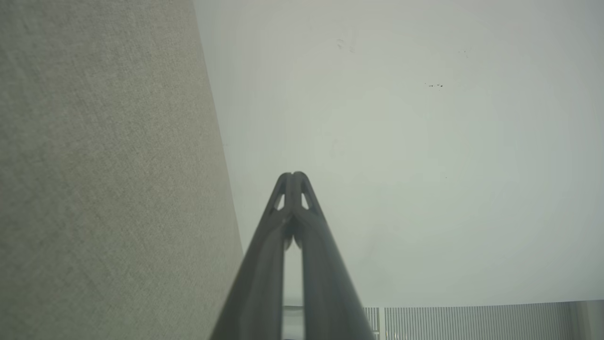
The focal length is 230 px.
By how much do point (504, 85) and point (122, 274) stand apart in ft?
2.413

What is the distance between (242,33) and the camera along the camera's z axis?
52.3 cm

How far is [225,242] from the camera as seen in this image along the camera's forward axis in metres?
0.386

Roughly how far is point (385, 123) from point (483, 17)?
30.1 centimetres

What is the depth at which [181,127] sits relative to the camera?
25.0cm

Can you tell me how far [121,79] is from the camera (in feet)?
0.547

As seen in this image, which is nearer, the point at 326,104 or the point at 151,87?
the point at 151,87

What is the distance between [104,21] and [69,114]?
0.071 meters

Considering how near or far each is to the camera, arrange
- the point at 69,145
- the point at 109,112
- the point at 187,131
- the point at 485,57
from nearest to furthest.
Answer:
the point at 69,145
the point at 109,112
the point at 187,131
the point at 485,57

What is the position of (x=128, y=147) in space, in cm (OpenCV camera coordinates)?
(-13.4, -1.3, 17.6)

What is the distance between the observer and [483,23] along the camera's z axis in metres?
0.477

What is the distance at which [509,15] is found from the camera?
0.467 metres

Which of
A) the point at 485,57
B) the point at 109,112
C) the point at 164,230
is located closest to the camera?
the point at 109,112

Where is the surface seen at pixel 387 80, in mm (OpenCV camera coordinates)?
(200, -191, 530)

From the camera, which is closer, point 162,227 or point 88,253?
point 88,253

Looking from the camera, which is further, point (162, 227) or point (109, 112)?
point (162, 227)

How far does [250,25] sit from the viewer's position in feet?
1.703

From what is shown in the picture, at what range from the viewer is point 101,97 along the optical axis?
5.94 inches

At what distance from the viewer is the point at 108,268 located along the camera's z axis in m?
0.162

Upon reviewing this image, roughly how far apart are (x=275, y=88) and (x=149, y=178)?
40.5 cm

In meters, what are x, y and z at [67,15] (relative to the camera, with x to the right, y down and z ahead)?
(-0.136, -0.087, 0.124)

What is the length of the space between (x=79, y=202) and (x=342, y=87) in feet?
1.661

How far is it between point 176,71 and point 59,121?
5.32 inches
